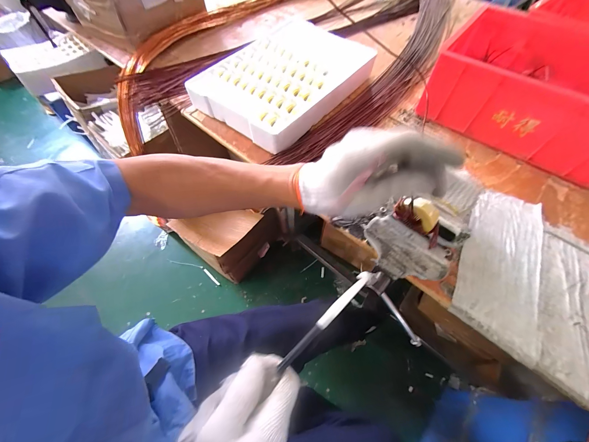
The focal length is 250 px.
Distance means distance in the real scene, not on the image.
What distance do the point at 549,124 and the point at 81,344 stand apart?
78.7cm

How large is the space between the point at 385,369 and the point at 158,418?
919 mm

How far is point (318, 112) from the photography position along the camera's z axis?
57.7 cm

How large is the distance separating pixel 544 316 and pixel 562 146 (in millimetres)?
334

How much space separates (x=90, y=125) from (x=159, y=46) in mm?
522

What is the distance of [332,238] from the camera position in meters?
1.175

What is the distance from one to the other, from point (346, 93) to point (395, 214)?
17.41 inches

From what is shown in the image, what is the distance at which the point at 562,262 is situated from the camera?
0.421 m

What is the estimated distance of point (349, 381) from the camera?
100.9 centimetres

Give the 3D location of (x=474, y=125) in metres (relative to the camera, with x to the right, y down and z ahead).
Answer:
(0.401, -0.212, 0.554)

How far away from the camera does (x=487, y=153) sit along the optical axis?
558 millimetres

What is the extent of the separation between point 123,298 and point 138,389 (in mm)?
1014

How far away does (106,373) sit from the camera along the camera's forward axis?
0.873 feet

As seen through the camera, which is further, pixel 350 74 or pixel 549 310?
pixel 350 74

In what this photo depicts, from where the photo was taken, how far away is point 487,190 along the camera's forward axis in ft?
1.652

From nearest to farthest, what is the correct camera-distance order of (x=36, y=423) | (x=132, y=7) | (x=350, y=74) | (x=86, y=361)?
(x=36, y=423) → (x=86, y=361) → (x=350, y=74) → (x=132, y=7)

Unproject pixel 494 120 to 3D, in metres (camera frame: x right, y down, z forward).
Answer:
(0.423, -0.213, 0.524)

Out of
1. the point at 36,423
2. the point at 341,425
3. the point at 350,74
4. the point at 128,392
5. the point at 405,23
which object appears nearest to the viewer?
the point at 36,423

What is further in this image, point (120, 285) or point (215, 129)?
point (120, 285)

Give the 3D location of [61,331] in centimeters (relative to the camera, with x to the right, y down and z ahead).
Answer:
(-20.9, 9.9, 22.2)

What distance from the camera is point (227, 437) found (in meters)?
0.201

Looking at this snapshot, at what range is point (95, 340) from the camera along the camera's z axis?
0.835 ft

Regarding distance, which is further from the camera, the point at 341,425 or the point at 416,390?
the point at 416,390
